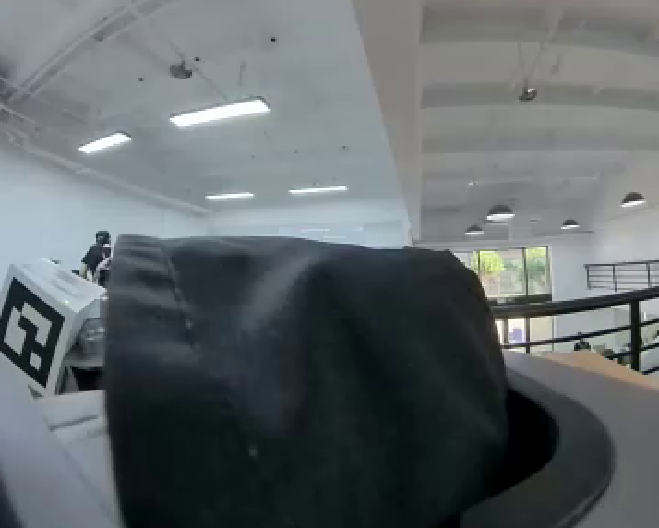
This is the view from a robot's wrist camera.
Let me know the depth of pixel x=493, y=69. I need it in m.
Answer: 2.54 m.
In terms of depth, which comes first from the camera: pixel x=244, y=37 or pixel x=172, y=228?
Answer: Should be pixel x=244, y=37.
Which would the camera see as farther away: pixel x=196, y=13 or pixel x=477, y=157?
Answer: Looks like pixel x=477, y=157.
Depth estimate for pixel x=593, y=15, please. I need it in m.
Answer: 1.24 m from the camera.
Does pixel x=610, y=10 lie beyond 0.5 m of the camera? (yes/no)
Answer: Yes.
